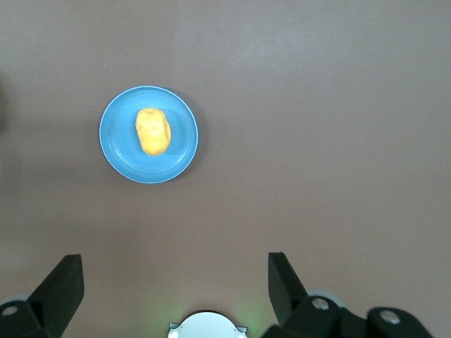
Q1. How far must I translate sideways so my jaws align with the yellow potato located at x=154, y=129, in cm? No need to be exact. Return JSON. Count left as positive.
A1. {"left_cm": 6}

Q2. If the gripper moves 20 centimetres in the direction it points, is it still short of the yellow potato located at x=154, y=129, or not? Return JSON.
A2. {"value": true}

